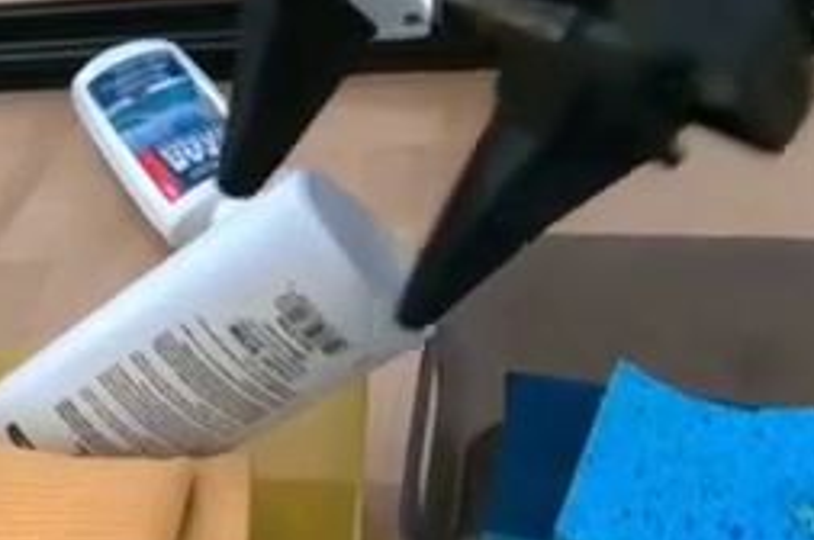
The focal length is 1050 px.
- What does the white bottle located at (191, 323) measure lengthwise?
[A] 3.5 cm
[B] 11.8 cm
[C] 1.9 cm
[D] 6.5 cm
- [B] 11.8 cm
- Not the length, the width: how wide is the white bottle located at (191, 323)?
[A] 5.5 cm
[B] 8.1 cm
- [A] 5.5 cm
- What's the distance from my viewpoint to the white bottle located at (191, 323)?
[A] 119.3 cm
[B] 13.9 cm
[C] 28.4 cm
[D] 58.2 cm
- [C] 28.4 cm
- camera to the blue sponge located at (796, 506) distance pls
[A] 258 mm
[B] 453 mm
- [A] 258 mm
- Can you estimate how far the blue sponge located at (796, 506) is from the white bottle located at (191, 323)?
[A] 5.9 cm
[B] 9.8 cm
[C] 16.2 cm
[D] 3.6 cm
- [C] 16.2 cm
